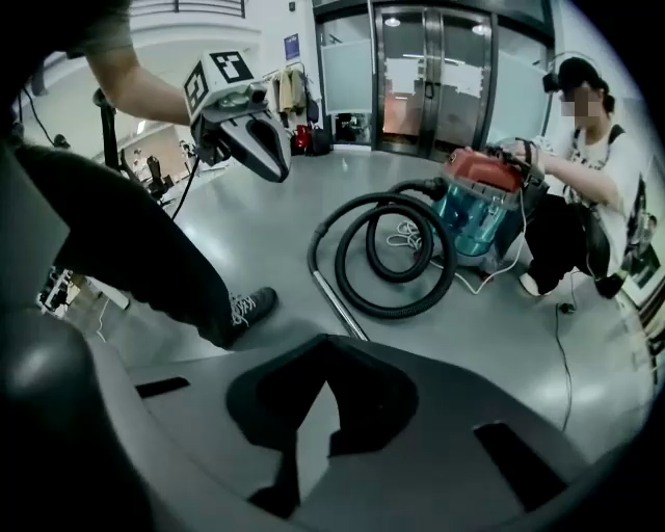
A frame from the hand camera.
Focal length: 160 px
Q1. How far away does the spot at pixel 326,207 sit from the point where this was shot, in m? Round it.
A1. 0.98 m.

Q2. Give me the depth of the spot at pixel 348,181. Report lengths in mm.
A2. 1298 mm.

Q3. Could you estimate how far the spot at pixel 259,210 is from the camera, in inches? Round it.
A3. 41 in.

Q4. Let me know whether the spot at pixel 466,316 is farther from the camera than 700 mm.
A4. No.

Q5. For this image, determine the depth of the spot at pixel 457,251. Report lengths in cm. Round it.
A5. 50 cm.

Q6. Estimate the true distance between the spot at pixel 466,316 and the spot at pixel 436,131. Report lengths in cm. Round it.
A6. 272 cm.

